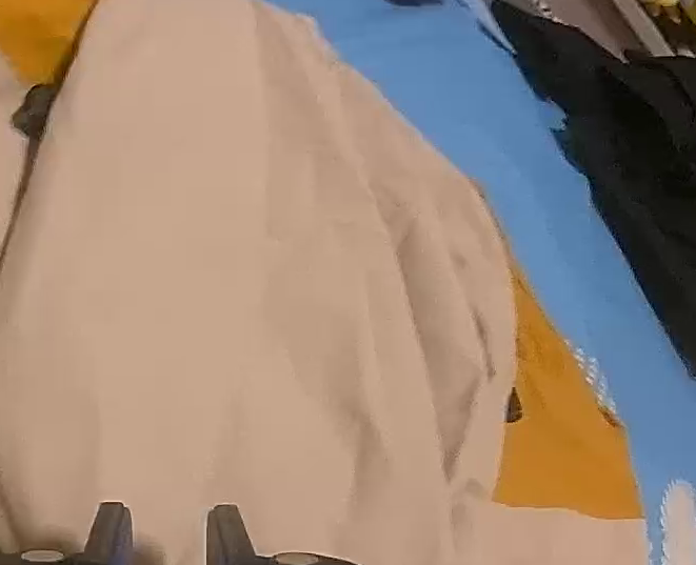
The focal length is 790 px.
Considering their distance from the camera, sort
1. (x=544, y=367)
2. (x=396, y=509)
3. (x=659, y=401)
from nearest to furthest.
1. (x=396, y=509)
2. (x=544, y=367)
3. (x=659, y=401)

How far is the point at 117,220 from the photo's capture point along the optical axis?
0.795 feet

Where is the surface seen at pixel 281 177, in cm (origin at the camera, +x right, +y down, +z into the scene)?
(-2.6, -4.3, 31.8)

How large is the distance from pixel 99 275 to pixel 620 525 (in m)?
0.36

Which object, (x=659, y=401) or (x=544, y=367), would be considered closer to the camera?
(x=544, y=367)

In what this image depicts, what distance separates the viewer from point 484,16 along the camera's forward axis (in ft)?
2.85

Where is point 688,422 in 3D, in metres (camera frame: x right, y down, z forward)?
(0.384, 0.145, 0.811)

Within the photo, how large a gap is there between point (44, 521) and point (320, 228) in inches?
6.78

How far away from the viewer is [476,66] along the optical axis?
0.76 meters

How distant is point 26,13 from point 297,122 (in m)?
0.13

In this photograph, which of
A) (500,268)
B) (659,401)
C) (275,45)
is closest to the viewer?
(275,45)

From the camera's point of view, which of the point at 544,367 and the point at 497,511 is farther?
the point at 544,367

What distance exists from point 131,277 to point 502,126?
56.0cm

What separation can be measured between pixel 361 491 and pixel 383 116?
215 mm

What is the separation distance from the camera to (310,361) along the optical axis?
0.28 meters

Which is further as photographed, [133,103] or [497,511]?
[497,511]

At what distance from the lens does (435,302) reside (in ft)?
1.15

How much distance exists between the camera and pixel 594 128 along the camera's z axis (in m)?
0.93

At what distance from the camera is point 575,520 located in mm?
420

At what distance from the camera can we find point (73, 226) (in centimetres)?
22.9

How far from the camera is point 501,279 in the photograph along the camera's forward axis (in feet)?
1.38

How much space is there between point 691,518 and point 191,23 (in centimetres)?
64.8

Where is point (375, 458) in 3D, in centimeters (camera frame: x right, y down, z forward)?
(1.0, 6.0, 26.8)
